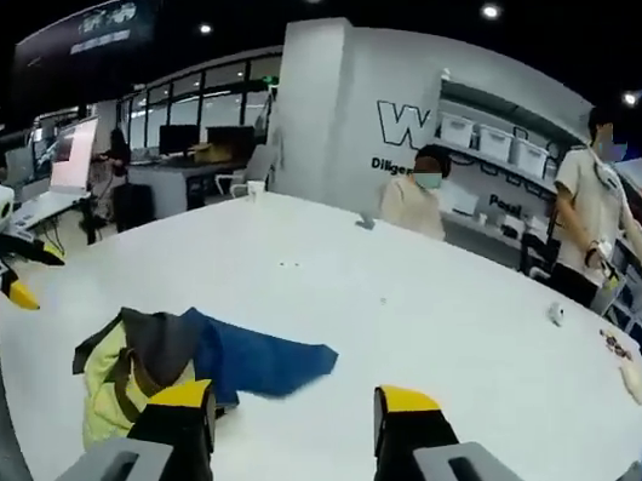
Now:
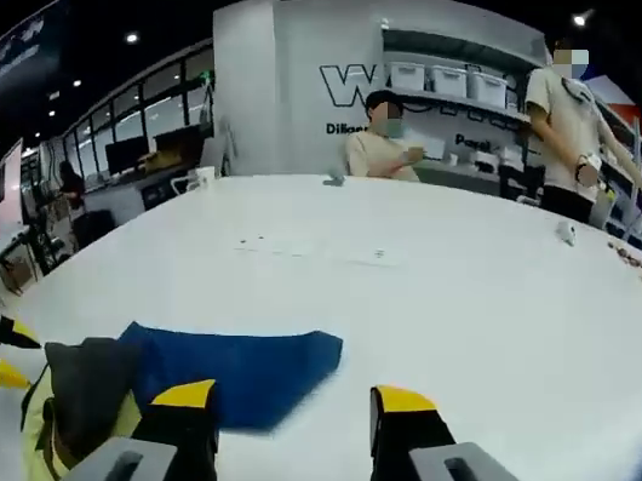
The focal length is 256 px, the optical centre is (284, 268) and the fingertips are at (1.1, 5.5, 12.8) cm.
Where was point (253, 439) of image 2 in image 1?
[267, 403]
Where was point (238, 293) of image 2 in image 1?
[271, 302]
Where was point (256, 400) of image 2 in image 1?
[273, 378]
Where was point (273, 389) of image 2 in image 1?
[287, 373]
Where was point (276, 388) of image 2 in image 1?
[289, 373]
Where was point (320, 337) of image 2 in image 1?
[324, 349]
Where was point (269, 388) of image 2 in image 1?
[284, 372]
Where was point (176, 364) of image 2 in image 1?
[226, 346]
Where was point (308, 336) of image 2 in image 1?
[316, 346]
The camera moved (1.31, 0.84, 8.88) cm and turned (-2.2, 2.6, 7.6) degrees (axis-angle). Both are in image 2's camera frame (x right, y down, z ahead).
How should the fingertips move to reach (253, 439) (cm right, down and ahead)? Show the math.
Same point in image 1: (267, 403)
Lens distortion: too large to triangulate
Estimated depth ≈ 17.6 cm
Right of the camera ≈ -2.5 cm
Down from the camera ≈ 14.1 cm
From the fingertips = (right, down, depth) − fingertips = (-2.5, 14.1, 17.6) − (1.1, 5.5, 12.8) = (-3.6, 8.6, 4.8) cm
Between the fingers? no
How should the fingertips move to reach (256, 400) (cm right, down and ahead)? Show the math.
Same point in image 1: (273, 378)
Lens distortion: too large to triangulate
Estimated depth ≈ 20.5 cm
Right of the camera ≈ -2.5 cm
Down from the camera ≈ 11.7 cm
From the fingertips = (right, down, depth) − fingertips = (-2.5, 11.7, 20.5) − (1.1, 5.5, 12.8) = (-3.6, 6.2, 7.7) cm
Between the fingers? no
